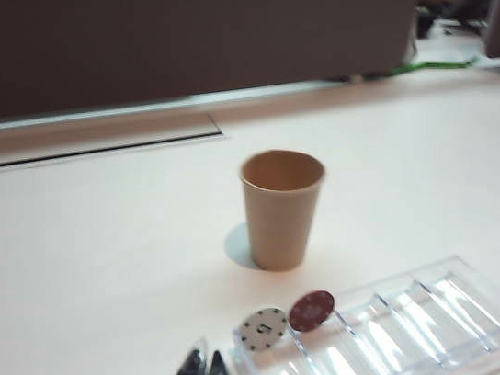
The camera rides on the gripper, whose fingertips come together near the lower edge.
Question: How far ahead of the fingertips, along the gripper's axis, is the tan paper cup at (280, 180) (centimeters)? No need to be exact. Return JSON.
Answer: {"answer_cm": 28}

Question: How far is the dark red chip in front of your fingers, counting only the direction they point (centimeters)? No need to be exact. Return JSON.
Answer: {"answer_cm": 17}

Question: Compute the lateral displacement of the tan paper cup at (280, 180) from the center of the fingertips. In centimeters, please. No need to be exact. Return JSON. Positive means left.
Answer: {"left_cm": -4}

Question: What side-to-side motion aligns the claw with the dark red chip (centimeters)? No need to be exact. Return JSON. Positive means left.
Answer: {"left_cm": -6}

